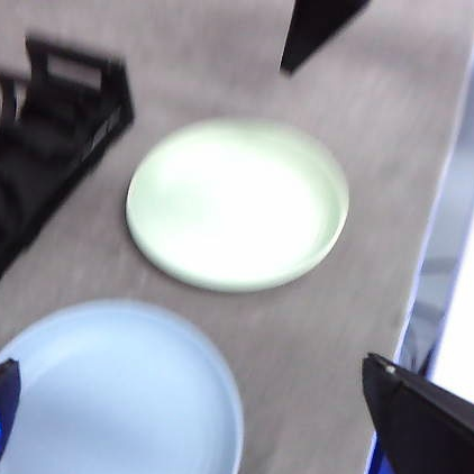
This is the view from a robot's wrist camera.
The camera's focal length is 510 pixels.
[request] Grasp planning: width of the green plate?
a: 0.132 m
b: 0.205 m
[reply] b: 0.205 m
